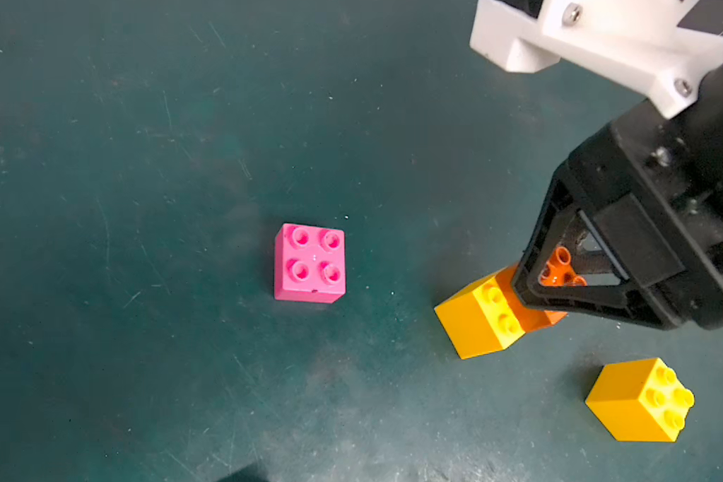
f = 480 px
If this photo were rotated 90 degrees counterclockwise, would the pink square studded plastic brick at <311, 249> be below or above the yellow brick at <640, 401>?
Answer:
below
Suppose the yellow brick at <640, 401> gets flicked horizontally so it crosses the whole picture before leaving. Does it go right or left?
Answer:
left
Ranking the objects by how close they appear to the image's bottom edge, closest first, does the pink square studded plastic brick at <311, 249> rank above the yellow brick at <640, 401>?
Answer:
no
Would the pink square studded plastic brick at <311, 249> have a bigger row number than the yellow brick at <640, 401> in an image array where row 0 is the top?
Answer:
no
